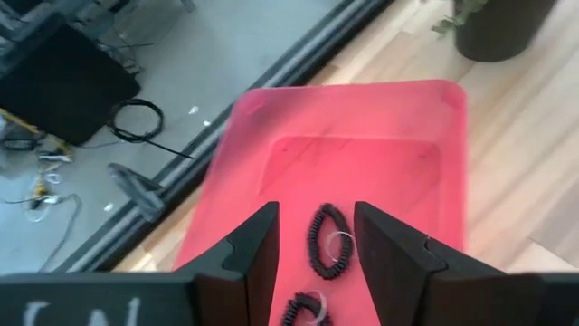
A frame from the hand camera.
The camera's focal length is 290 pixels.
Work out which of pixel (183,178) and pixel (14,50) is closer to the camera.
pixel (183,178)
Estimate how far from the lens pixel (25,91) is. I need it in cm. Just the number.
160.9
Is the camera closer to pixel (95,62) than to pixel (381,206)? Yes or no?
no
